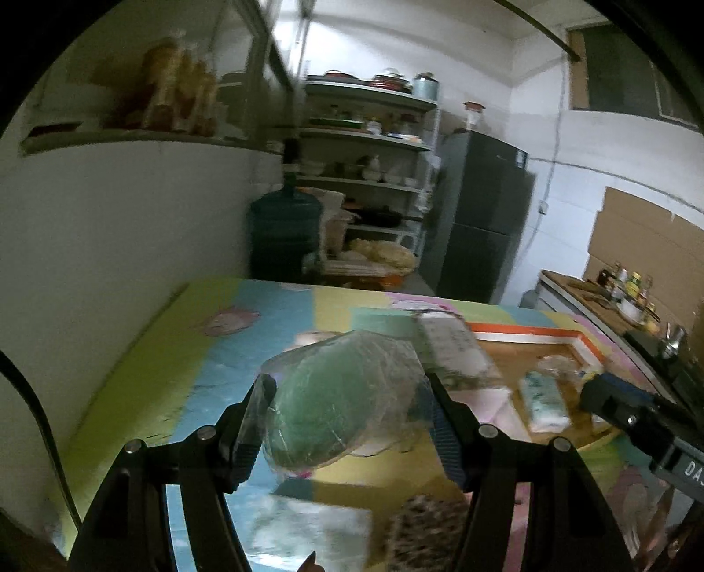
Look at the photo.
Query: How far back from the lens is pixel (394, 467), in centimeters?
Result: roughly 19.5 centimeters
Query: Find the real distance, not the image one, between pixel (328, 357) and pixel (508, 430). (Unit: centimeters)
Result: roughly 22.1 centimeters
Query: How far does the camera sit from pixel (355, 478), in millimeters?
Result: roughly 183 millimeters
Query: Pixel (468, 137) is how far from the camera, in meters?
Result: roughly 1.461 meters
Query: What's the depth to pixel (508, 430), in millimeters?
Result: roughly 211 millimeters
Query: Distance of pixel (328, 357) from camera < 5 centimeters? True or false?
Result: false
